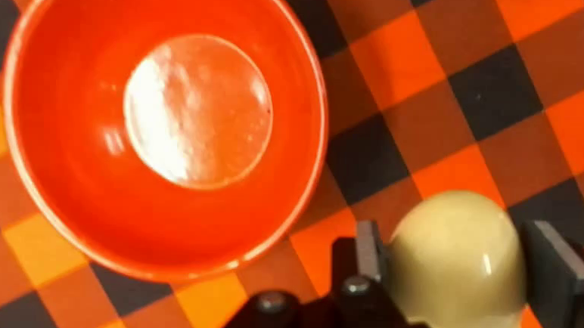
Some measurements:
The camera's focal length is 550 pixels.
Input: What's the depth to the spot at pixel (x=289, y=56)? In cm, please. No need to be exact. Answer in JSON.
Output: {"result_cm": 28}
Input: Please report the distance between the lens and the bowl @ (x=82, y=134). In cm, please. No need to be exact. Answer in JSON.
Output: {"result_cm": 33}
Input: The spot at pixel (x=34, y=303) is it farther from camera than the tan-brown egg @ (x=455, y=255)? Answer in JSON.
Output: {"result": true}
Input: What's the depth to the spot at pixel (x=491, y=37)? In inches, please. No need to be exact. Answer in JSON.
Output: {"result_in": 12}
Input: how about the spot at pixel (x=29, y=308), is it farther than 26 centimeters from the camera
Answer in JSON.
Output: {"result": true}
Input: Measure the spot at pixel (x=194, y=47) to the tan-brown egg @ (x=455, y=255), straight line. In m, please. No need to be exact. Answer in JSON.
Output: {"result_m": 0.22}
